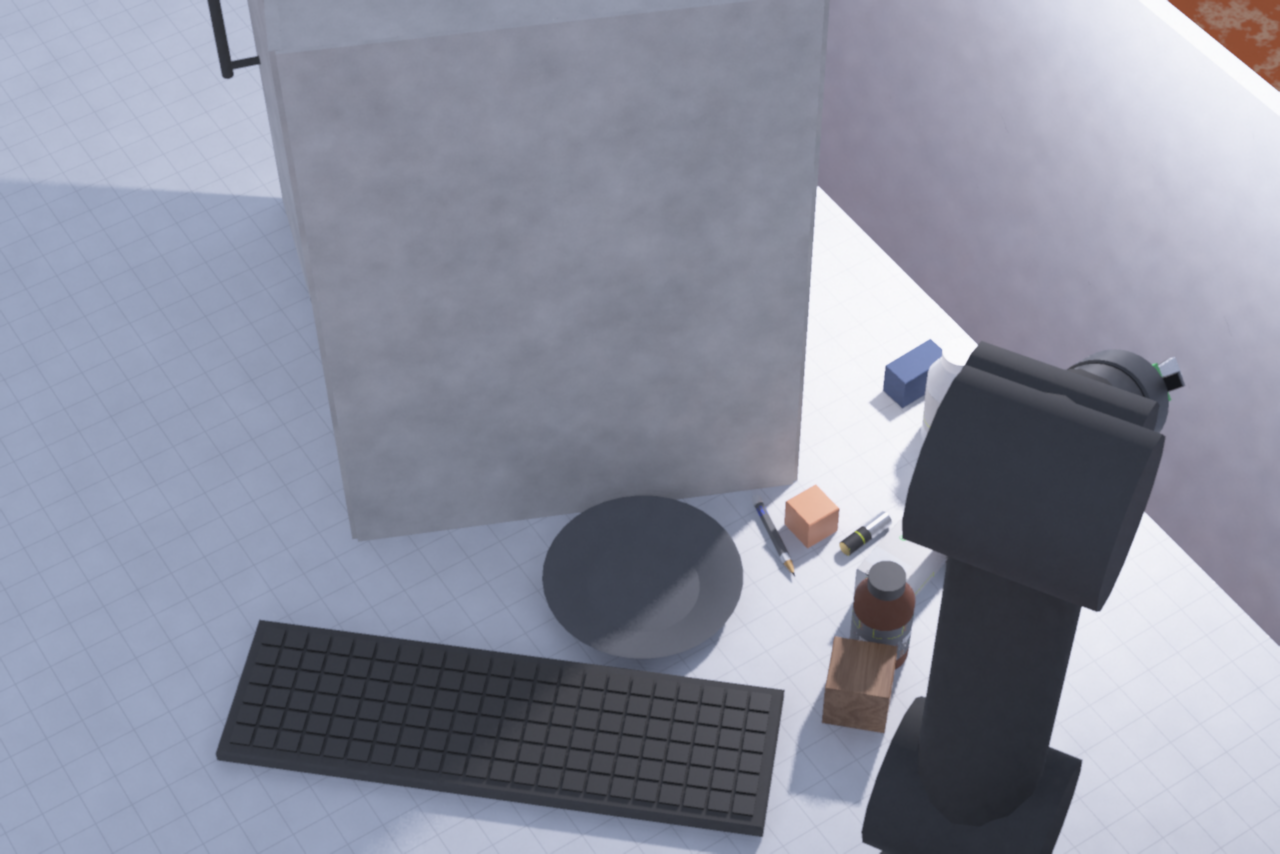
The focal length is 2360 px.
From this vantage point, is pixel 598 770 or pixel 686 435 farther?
pixel 686 435

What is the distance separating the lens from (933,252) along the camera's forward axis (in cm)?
269.6

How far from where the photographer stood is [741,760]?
184.0cm

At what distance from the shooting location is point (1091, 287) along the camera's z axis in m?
2.442

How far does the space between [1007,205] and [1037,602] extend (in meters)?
1.205

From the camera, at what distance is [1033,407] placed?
1.322 metres

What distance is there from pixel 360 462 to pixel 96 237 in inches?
18.61

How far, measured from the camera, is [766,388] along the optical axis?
193.2 centimetres

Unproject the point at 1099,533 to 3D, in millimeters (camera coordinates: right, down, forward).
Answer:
(251, 58, 1289)

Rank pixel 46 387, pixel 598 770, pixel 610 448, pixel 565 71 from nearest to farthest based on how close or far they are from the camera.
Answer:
pixel 565 71 < pixel 598 770 < pixel 610 448 < pixel 46 387

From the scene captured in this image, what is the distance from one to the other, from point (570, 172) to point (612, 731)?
450 millimetres

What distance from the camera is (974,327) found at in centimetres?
269.0

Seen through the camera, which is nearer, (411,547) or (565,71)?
(565,71)

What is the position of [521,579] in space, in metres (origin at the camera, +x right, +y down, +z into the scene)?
(-0.099, 0.128, 1.974)

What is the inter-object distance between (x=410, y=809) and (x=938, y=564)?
483 mm

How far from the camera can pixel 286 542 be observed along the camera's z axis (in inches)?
78.79

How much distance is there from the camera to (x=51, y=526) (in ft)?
6.610
